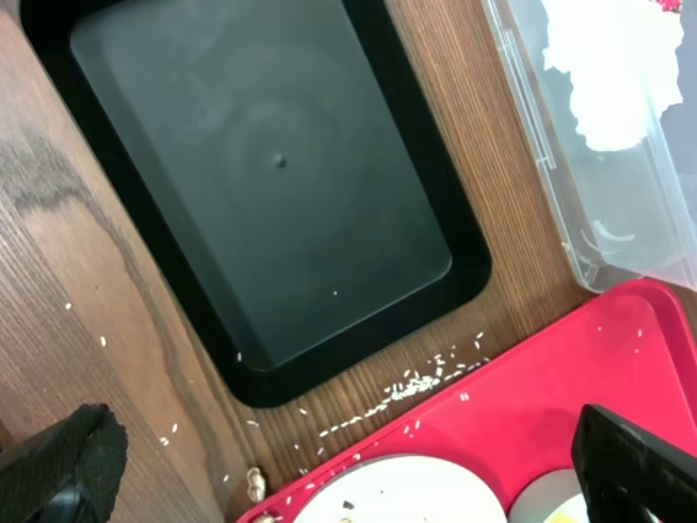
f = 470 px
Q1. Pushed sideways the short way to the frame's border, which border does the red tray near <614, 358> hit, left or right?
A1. right

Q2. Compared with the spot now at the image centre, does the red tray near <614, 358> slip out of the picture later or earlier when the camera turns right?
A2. later

